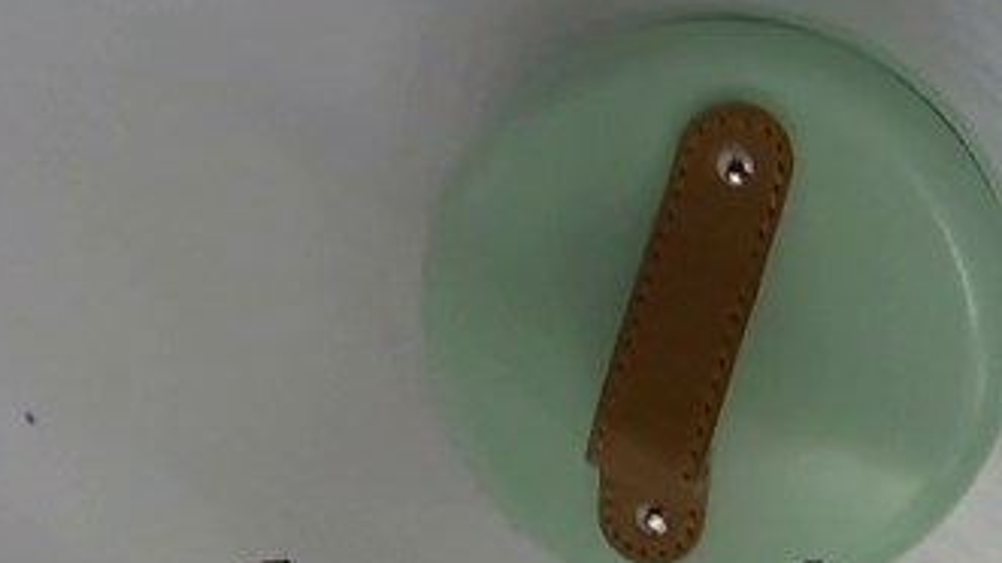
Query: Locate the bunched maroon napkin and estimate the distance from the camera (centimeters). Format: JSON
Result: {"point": null, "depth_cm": null}
Query: Point to a round green lid. Format: JSON
Result: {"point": [725, 295]}
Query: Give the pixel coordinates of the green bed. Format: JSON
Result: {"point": null}
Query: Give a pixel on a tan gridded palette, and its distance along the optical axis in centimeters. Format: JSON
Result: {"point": null, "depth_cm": null}
